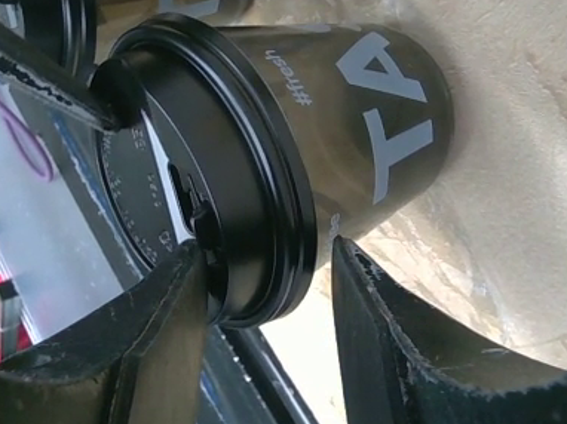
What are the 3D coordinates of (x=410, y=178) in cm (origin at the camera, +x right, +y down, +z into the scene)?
(3.9, -1.1, 18.1)

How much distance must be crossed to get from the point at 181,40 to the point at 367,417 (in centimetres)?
9.7

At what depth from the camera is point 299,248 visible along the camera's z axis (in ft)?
0.46

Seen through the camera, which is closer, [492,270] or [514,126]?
[514,126]

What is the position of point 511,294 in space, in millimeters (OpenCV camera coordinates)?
(81, 29, 209)

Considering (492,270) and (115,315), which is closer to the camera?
(115,315)

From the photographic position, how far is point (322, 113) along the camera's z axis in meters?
0.15

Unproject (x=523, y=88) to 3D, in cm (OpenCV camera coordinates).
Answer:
(7.4, -3.8, 17.9)

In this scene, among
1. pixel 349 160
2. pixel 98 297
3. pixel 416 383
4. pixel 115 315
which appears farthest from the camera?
pixel 98 297

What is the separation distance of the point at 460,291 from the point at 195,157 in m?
0.14

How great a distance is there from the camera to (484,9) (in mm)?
179

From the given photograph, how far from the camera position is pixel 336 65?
0.525 feet

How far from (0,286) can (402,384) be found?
2.940 feet

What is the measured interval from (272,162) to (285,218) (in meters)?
0.01

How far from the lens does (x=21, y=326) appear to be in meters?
0.95

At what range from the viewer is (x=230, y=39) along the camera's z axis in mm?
146

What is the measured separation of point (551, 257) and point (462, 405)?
0.534 feet

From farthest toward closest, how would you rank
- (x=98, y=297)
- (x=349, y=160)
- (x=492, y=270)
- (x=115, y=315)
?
(x=98, y=297)
(x=492, y=270)
(x=349, y=160)
(x=115, y=315)

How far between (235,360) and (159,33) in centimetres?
28.3

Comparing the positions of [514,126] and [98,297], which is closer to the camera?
[514,126]

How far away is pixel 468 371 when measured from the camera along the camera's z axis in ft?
0.22

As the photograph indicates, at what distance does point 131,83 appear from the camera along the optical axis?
144mm

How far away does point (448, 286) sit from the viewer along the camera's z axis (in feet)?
0.76
